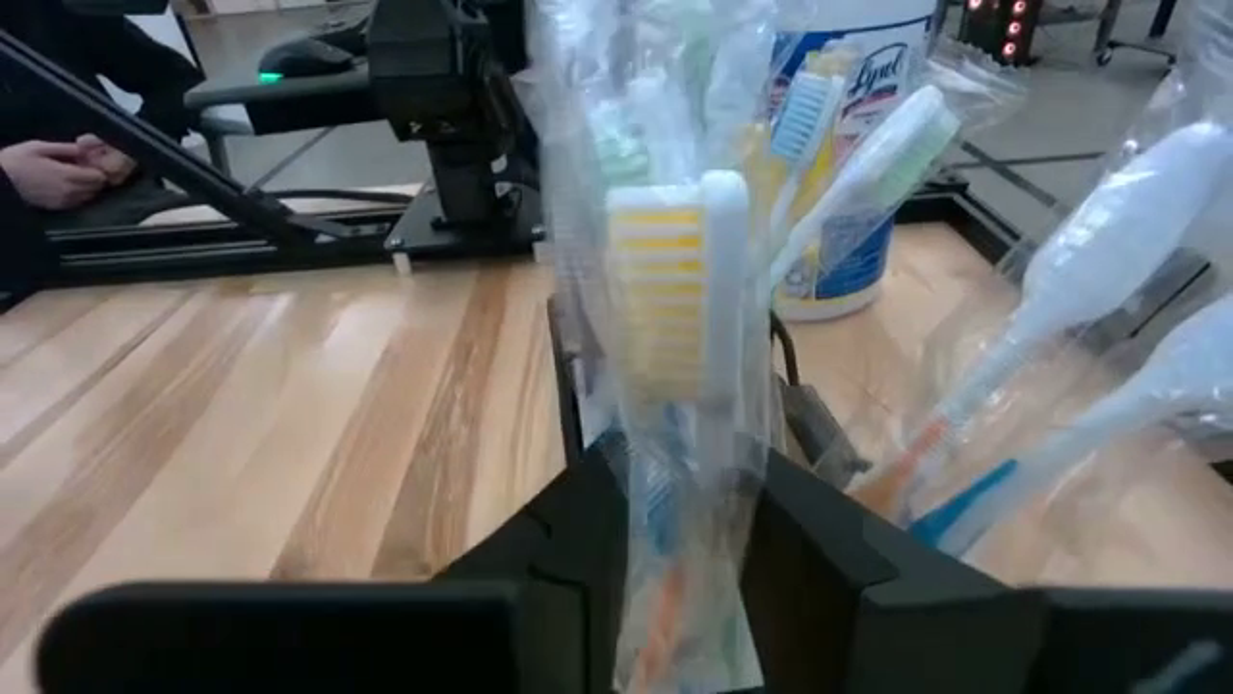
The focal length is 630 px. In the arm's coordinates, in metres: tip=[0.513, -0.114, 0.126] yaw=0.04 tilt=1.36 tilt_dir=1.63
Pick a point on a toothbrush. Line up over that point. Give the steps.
Toothbrush: pixel (1180, 384)
Spot straight below the gripper: (676, 455)
Gap right in the picture: about 0.070 m
Gap up in the picture: about -0.012 m, after correcting for the viewing angle (in raw pixels, the point is above the landing spot)
Picture right, in the arm's axes = (cos(yaw), sin(yaw)) = (cos(0.04), sin(0.04)) = (0.999, 0.040)
Picture up, in the arm's axes = (-sin(yaw), cos(yaw)) = (-0.040, 0.999)
Move = gap right * picture right + gap up * picture up = 0.070 * (0.999, 0.040) + (-0.012) * (-0.040, 0.999) = (0.070, -0.009) m
Goal = tip + move = (0.513, -0.114) + (0.070, -0.009) = (0.583, -0.123) m
Length of the move = sqrt(0.070^2 + (-0.009)^2) = 0.071 m
Lined up before moving (within 0.02 m)? 0.071 >= 0.02, so no
